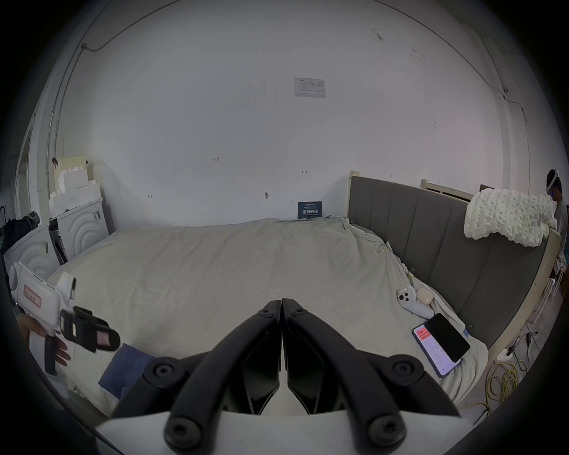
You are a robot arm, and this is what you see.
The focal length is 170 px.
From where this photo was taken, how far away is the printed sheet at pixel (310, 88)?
Depth: 927 millimetres.
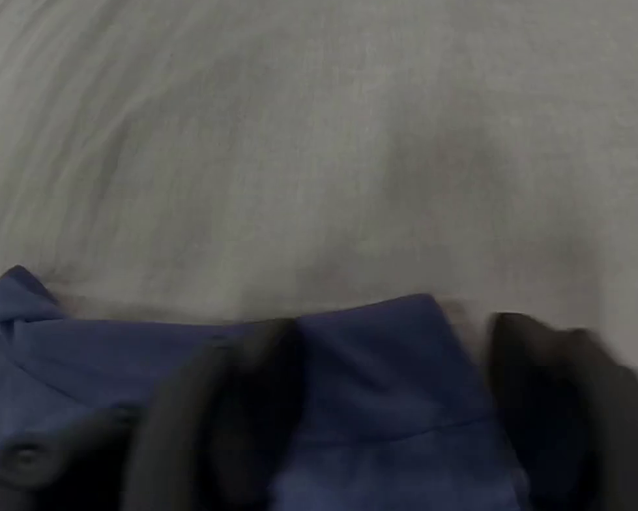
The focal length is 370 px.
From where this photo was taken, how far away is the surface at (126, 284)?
Depth: 147 millimetres.
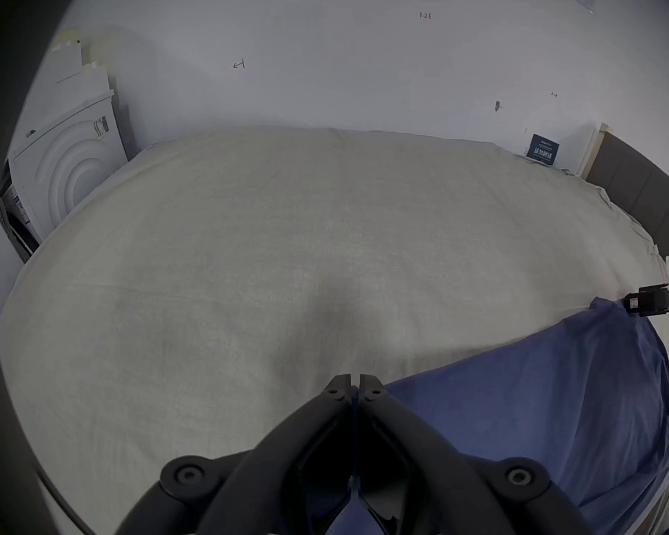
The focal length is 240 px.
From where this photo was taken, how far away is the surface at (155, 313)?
Depth: 230 millimetres.
